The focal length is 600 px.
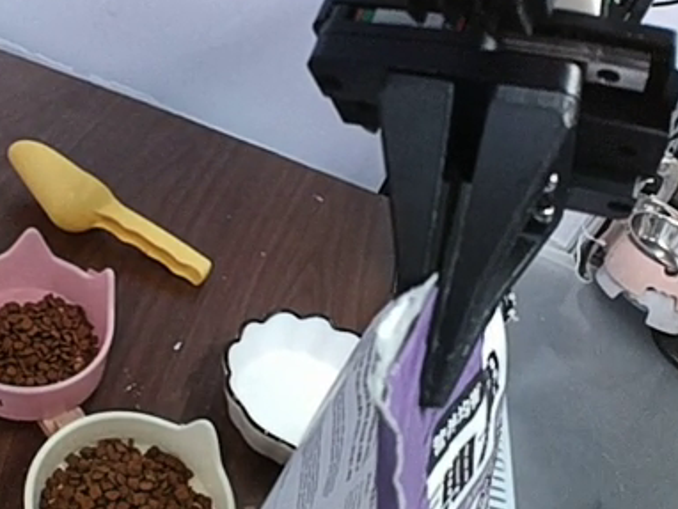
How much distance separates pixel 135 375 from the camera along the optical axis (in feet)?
1.454

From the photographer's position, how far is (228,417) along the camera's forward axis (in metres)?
0.447

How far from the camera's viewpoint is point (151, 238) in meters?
0.525

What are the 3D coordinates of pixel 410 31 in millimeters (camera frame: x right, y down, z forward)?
(18, -58, 148)

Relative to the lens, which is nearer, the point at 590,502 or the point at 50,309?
the point at 50,309

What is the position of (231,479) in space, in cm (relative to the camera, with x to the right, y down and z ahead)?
(-7.9, 16.2, 40.6)

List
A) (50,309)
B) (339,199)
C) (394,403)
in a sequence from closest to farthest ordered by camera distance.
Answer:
(394,403), (50,309), (339,199)

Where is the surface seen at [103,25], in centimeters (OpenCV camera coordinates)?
(-33.8, -32.2, 76.4)

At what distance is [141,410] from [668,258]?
69.6 cm

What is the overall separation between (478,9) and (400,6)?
0.022 m

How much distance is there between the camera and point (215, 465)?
1.158 ft

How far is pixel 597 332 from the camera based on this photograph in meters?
0.724

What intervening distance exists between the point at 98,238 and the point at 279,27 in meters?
0.377

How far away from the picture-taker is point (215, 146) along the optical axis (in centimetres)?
73.8

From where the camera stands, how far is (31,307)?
1.323ft

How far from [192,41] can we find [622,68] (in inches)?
28.58

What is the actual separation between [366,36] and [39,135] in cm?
59.4

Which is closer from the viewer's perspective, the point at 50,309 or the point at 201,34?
the point at 50,309

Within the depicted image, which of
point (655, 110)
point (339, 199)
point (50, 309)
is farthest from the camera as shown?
point (339, 199)

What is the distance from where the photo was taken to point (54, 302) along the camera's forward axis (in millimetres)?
427

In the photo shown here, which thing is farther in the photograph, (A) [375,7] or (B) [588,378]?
(B) [588,378]

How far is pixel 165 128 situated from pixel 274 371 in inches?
15.44

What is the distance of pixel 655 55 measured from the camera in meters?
0.133
